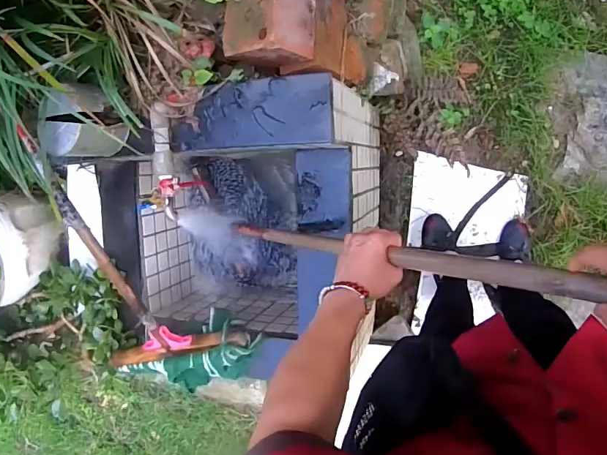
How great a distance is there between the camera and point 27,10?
59.4 centimetres

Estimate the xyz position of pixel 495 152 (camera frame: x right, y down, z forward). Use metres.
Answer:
(0.565, -0.224, 1.228)

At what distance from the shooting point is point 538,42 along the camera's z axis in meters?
1.141

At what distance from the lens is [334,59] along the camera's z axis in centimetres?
81.4

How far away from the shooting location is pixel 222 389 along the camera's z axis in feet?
4.917

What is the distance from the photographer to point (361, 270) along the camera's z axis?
54.4 centimetres

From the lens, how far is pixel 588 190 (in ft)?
3.932

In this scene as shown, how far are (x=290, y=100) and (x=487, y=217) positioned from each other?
2.700 ft

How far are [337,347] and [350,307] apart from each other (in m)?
0.063

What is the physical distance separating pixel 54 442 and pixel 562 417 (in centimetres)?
234.0

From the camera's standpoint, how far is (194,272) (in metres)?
1.303

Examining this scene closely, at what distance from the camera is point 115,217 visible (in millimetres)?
1082

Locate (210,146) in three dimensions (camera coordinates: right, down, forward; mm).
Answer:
(-161, -145, 774)

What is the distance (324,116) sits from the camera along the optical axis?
693 mm

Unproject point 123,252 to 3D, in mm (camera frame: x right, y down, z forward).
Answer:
(-463, 62, 1098)

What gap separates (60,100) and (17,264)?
0.452 metres
